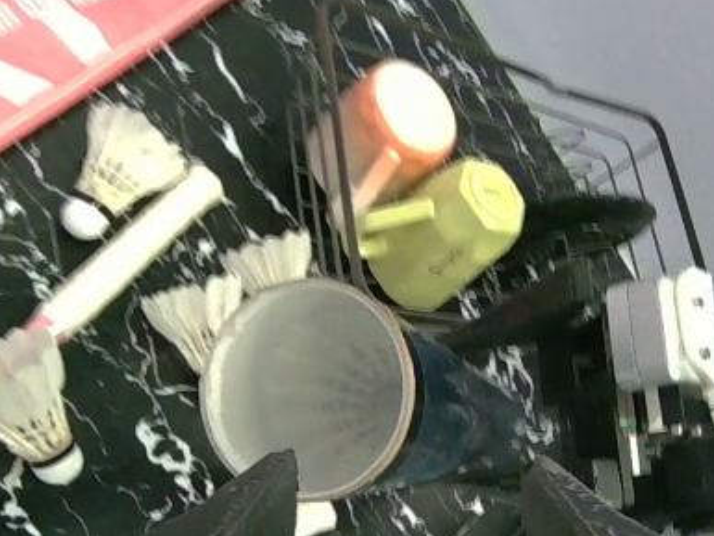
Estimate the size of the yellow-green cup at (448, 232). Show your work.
Actual size ≈ 12.7 cm
Opposite edges: (375, 276), (519, 191)
Apparent size = √((519 − 375)² + (276 − 191)²) = 167 px
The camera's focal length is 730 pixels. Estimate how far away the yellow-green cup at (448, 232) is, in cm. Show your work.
Distance = focal length × actual size ÷ apparent size = 730 × 12.7 ÷ 167 = 55.5 cm
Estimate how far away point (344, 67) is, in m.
0.67
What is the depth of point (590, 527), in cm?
9.9
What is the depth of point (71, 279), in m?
0.44
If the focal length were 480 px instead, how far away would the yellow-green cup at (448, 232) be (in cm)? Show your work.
Distance = focal length × actual size ÷ apparent size = 480 × 12.7 ÷ 167 = 36.5 cm
